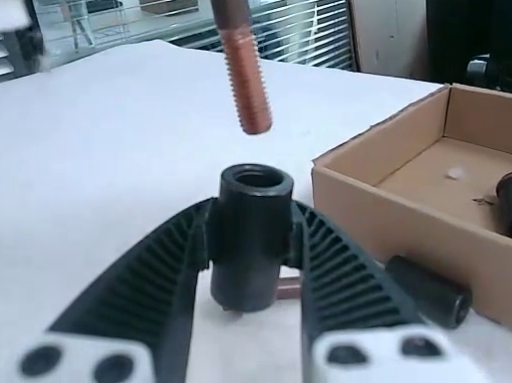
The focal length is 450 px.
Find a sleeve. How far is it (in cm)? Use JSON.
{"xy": [249, 255], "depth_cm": 11.9}
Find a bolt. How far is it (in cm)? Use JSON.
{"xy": [237, 46], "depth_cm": 12.7}
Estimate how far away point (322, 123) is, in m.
0.426
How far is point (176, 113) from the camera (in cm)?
49.0
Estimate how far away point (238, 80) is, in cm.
13.1
